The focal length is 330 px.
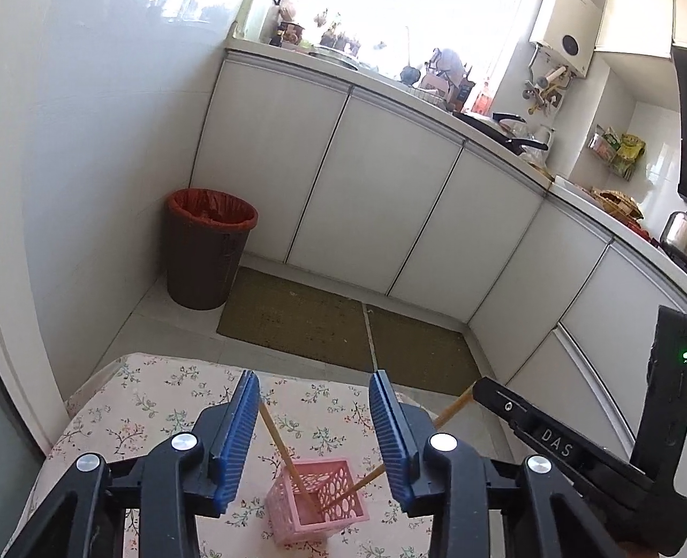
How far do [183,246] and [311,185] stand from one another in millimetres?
441

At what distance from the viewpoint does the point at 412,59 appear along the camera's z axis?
132.5cm

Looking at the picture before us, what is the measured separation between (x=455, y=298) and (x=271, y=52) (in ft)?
3.609

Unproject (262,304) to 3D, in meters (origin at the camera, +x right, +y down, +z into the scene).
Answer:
(-0.263, 0.082, 1.054)

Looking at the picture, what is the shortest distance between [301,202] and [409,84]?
0.877 meters

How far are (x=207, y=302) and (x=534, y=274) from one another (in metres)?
1.098

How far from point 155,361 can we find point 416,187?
2.982 ft

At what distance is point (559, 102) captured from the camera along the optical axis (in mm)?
1319

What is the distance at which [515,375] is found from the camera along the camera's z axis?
0.986m

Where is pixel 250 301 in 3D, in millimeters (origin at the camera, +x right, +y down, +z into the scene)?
(-300, 72, 1042)

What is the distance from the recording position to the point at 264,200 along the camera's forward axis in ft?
3.389

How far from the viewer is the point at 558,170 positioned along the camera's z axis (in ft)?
4.324

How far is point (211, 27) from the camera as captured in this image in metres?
0.599

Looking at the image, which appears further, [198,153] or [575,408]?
[198,153]

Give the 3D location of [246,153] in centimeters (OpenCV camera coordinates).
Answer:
(-29.4, -39.5, 94.7)

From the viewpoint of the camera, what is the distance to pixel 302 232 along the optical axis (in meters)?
1.103

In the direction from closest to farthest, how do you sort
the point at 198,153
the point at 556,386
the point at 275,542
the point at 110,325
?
the point at 275,542, the point at 110,325, the point at 556,386, the point at 198,153

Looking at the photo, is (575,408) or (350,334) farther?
(350,334)

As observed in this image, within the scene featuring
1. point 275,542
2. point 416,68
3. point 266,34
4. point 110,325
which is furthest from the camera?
point 416,68

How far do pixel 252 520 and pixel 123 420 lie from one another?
0.204 meters

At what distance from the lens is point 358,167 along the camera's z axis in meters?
0.996

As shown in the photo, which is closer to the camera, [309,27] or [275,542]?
[275,542]

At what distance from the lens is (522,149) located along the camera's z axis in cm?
111.8
